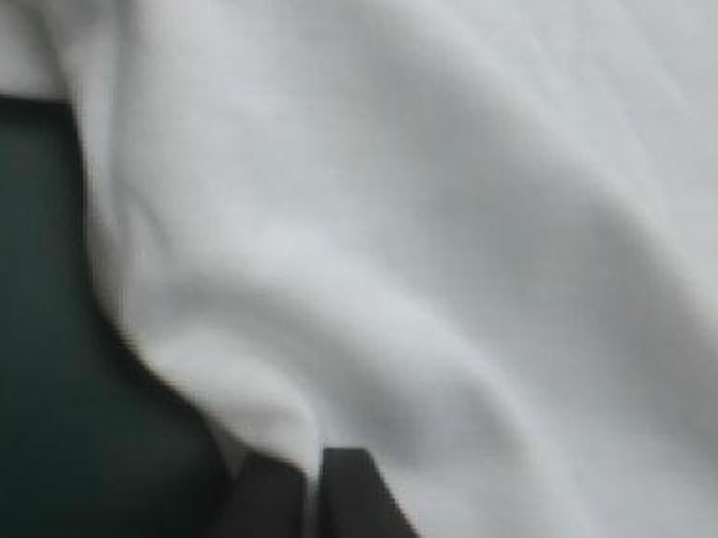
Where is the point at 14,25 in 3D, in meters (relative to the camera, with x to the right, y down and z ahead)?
(-0.047, -0.033, 0.126)

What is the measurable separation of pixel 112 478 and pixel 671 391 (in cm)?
8.3

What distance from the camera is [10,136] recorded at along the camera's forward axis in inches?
4.84

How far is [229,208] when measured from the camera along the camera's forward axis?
12.6 centimetres

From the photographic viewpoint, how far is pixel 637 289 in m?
0.141

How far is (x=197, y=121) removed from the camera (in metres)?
0.126

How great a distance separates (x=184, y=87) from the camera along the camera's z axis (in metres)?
0.127

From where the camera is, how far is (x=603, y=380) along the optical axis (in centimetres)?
14.2

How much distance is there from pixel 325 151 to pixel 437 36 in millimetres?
23

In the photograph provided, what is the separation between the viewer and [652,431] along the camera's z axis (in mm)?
143

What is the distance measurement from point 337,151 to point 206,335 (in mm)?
33

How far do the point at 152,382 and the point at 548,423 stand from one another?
0.058 meters

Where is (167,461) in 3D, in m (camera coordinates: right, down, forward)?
(-0.025, 0.026, 0.122)

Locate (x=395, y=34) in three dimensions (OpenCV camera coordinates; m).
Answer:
(0.005, -0.034, 0.136)

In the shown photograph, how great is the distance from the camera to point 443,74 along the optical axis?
0.137 m

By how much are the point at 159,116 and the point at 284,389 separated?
41 millimetres

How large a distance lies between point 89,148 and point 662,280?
0.276ft

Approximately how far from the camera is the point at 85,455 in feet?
0.391
